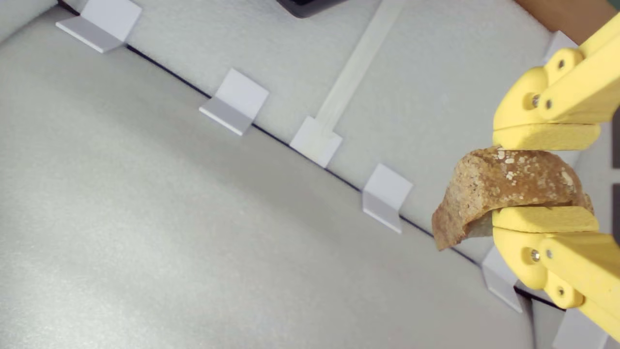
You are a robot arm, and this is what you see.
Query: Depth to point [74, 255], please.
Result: 15.5 in.
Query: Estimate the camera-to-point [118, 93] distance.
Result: I'd estimate 20.5 in.
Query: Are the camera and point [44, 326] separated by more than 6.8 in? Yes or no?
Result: yes
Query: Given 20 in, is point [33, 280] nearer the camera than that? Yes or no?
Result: yes
